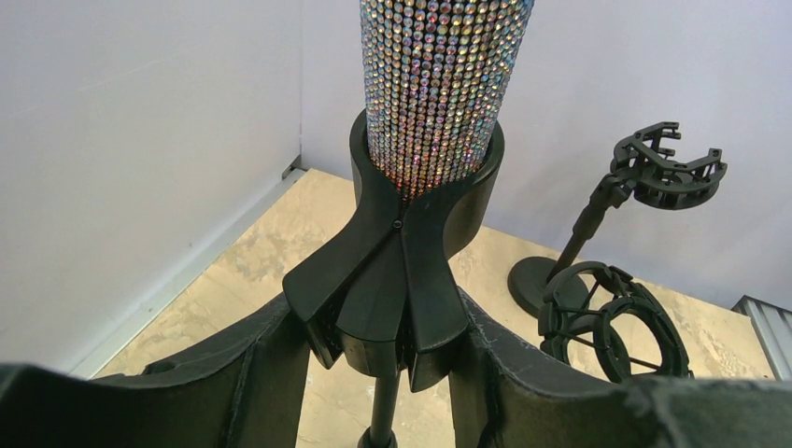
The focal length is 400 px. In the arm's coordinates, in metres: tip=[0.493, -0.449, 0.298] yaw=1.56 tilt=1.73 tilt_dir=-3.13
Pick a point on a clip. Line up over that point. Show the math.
Clip: at (402, 271)
Spot straight below the gripper: (380, 293)
Gap right in the image ≈ 0.003 m
Gap up in the image ≈ -0.026 m (as if seen from straight overhead; perspective puts the point's pixel above the landing spot)
Image right, in the arm's axes = (cos(yaw), sin(yaw)) = (cos(1.56), sin(1.56)) = (0.011, 1.000)
Image up, in the arm's axes = (-sin(yaw), cos(yaw)) = (-1.000, 0.011)
Move = gap right × image right + gap up × image up = 0.003 × (0.011, 1.000) + (-0.026) × (-1.000, 0.011) = (0.026, 0.003) m
Goal = tip + move = (0.493, -0.449) + (0.026, 0.003) = (0.519, -0.446) m
Length of the move = √(0.026² + 0.003²) = 0.026 m
Already lined up (within 0.02 m)? 0.026 ≥ 0.02, so no
